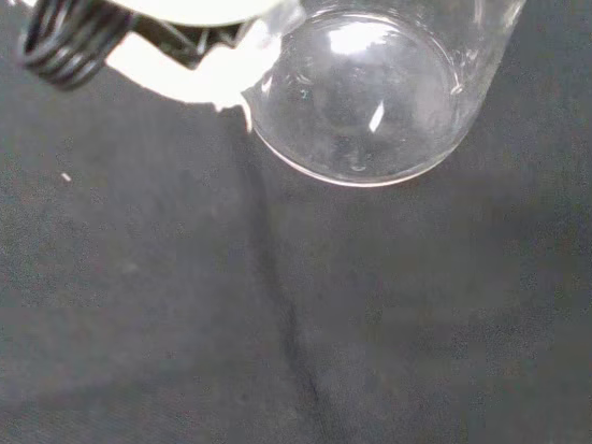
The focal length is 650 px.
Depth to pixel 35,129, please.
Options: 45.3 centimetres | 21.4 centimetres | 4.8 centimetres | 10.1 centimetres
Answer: 21.4 centimetres
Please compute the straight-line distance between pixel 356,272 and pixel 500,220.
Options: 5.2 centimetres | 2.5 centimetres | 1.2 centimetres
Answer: 5.2 centimetres
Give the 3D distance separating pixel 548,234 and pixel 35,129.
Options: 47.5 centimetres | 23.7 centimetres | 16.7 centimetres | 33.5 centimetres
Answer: 16.7 centimetres
